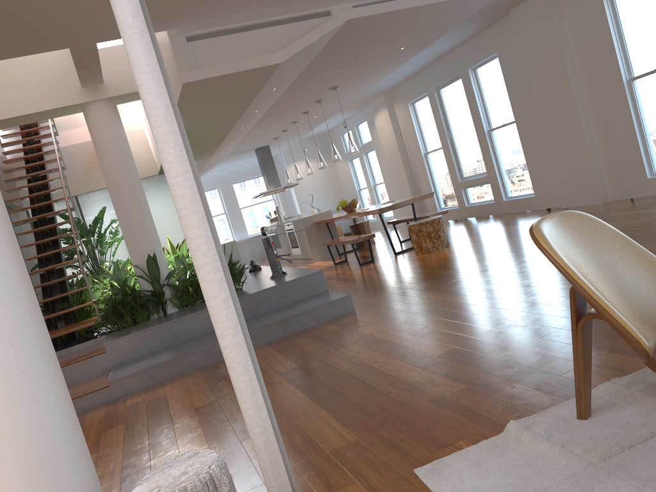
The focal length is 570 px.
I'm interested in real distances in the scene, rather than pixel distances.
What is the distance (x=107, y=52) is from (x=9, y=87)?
0.95 meters

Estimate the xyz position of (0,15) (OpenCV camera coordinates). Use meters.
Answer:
(-2.07, -1.46, 3.59)

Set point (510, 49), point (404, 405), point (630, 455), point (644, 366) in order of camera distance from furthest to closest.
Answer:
point (510, 49), point (404, 405), point (644, 366), point (630, 455)

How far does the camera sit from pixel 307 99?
8.45m

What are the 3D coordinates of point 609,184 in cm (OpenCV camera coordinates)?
(346, -75, 697)

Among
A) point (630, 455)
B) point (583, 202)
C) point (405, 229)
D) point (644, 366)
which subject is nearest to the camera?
point (630, 455)

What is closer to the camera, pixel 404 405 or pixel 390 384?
pixel 404 405

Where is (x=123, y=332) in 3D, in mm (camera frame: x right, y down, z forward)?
(-1912, 805, 5308)

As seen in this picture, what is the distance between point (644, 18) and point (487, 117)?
300 cm

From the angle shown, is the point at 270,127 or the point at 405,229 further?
the point at 405,229

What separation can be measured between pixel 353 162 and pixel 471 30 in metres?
6.50

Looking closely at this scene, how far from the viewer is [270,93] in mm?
6540

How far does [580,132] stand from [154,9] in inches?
205

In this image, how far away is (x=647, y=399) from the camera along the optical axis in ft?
6.54

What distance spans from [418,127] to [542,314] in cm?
794

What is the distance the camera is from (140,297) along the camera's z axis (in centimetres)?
566

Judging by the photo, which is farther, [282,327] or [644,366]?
[282,327]

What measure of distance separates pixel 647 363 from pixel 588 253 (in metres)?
0.38

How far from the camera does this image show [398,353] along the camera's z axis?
3.42 metres

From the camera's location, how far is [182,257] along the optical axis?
19.5 feet

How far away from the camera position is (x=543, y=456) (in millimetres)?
1839

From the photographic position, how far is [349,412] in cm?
272

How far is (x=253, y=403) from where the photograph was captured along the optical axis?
191 cm
